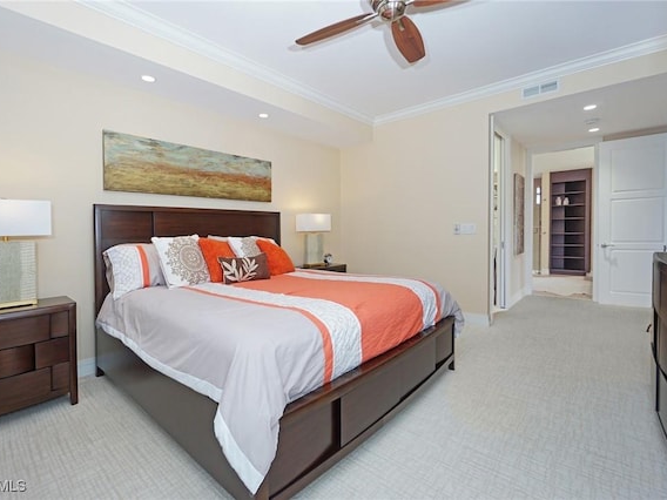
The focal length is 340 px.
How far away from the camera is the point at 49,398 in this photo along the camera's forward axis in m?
2.14

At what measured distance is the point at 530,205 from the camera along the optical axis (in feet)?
20.0

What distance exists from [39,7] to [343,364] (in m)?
2.84

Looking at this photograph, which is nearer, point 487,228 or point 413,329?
point 413,329

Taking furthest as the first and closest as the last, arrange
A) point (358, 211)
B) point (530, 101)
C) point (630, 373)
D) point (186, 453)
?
1. point (358, 211)
2. point (530, 101)
3. point (630, 373)
4. point (186, 453)

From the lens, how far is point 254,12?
8.11 feet

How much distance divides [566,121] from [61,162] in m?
5.44

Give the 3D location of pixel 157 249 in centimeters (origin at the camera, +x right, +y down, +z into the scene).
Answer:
(-139, 0, 263)

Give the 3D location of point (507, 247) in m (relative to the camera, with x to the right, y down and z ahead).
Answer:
(2.56, -0.04, 5.11)

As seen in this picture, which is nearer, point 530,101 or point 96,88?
point 96,88

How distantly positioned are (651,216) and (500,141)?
227 cm

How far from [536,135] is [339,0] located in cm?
397

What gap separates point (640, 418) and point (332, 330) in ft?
6.64

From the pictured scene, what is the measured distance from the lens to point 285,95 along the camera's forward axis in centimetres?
358

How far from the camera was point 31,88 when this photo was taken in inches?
96.2

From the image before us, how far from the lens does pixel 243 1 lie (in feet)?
7.77

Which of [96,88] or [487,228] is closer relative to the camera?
[96,88]

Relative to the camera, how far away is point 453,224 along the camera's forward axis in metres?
4.29

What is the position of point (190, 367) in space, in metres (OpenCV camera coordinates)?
(-0.66, 0.54, 1.53)

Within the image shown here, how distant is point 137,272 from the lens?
2508 mm

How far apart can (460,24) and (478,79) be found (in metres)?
1.14

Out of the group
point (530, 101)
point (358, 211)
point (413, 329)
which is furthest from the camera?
point (358, 211)

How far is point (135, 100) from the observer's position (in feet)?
9.85
